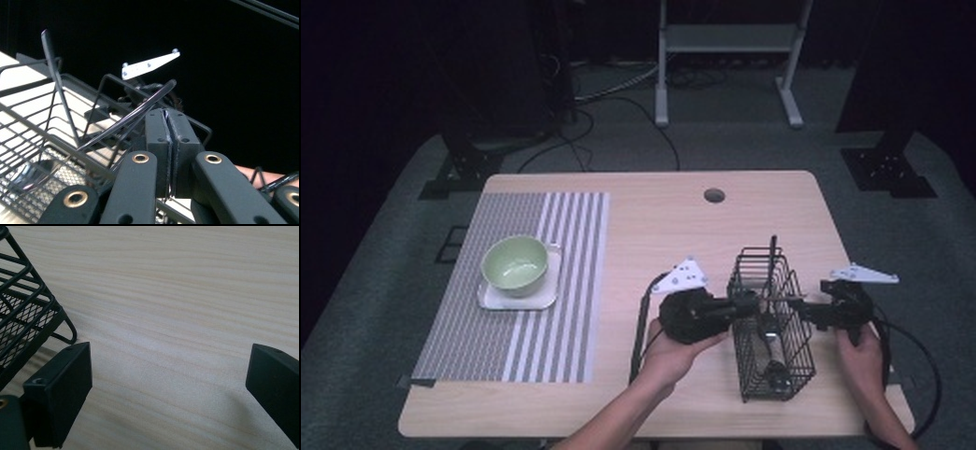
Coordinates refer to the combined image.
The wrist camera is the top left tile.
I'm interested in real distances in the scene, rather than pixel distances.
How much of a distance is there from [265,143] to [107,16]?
1174 millimetres

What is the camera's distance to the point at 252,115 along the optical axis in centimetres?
112.4

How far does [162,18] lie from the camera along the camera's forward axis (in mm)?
1094

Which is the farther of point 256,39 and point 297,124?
point 297,124

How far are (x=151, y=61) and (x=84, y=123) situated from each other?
17.2 centimetres

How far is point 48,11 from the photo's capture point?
4.275 ft

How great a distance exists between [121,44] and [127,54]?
6.9 cm

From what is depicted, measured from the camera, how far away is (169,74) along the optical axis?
119.3 centimetres

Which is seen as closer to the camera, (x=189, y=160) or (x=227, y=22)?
(x=189, y=160)

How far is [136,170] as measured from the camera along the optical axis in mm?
64

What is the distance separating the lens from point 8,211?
0.198 metres

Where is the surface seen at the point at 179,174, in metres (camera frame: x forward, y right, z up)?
(0.082, 0.012, -0.026)

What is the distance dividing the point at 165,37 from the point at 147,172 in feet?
3.783

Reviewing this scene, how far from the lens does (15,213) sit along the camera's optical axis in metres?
0.172

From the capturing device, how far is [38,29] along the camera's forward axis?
137.4 cm

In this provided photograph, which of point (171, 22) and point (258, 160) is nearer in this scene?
point (171, 22)

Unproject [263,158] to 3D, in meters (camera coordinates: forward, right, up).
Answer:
(1.194, 0.671, -0.271)
